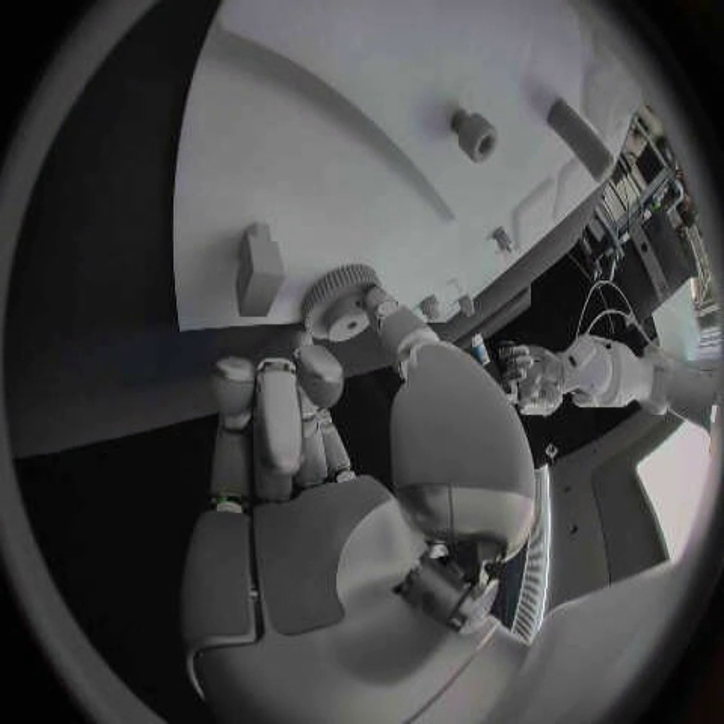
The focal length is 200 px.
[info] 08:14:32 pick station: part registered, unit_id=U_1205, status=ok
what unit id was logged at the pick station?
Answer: the logged unit id was U_1205.
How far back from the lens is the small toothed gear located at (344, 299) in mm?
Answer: 130 millimetres
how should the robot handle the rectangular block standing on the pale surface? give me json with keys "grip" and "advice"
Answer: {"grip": "pinch on two opposite flat sides", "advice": "close the fingers gently and lift it straight off the surface so it doesn't tip"}
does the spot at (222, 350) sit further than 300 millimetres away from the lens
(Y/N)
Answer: N
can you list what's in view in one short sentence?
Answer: there's a robot hand holding a grey gear, a pale panel with a few blocks and pegs on it, and another robot hand off to the right.
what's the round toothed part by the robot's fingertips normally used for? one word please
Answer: transmission
